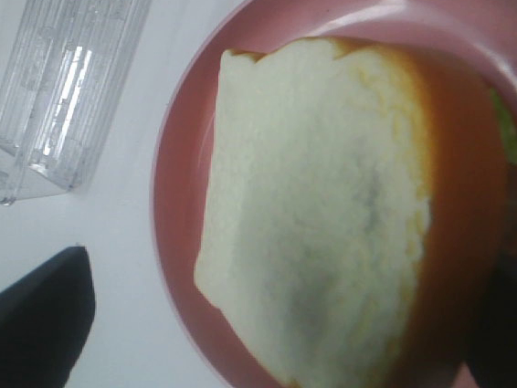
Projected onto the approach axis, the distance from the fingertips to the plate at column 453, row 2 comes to 9.3 centimetres.
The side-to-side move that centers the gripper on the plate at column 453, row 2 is 8.2 centimetres to the right.
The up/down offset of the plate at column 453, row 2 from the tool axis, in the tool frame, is 6.3 centimetres up.
